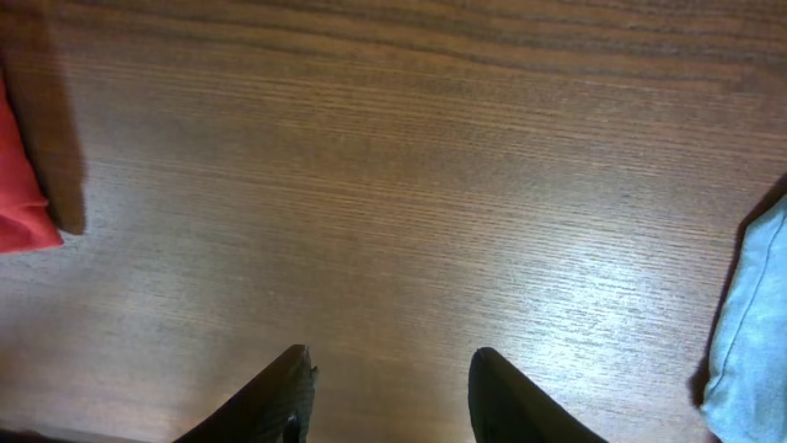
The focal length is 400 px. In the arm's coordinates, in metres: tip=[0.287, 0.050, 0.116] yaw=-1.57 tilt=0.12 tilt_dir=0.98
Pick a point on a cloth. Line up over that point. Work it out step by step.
Cloth: at (744, 406)
Where the gripper would land: (414, 201)
Error right in the picture ~ 0.188 m
Error up in the picture ~ -0.109 m
Picture right, in the arm's axes = (cos(yaw), sin(yaw)) = (cos(-1.57), sin(-1.57)) = (0.001, -1.000)
Picture up, in the arm's axes = (-sin(yaw), cos(yaw)) = (1.000, 0.001)
Move = error right * picture right + error up * picture up = 0.188 * (0.001, -1.000) + (-0.109) * (1.000, 0.001) = (-0.109, -0.188) m
Goal = tip + move = (0.287, 0.050) + (-0.109, -0.188) = (0.178, -0.138) m
Distance to move = sqrt((-0.109)**2 + (-0.188)**2) = 0.217 m
Lined up to begin with (within 0.02 m)? 0.217 >= 0.02, so no
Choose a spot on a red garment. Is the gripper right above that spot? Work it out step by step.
Red garment: at (28, 233)
Where the gripper would land: (414, 201)
Error right in the picture ~ -0.228 m
Error up in the picture ~ -0.026 m
Picture right, in the arm's axes = (cos(yaw), sin(yaw)) = (cos(-1.57), sin(-1.57)) = (0.001, -1.000)
Picture up, in the arm's axes = (-sin(yaw), cos(yaw)) = (1.000, 0.001)
Move = error right * picture right + error up * picture up = -0.228 * (0.001, -1.000) + (-0.026) * (1.000, 0.001) = (-0.026, 0.228) m
Goal = tip + move = (0.287, 0.050) + (-0.026, 0.228) = (0.261, 0.278) m
Distance to move = sqrt((-0.026)**2 + 0.228**2) = 0.229 m
Lined up (within 0.02 m)? 0.229 >= 0.02, so no
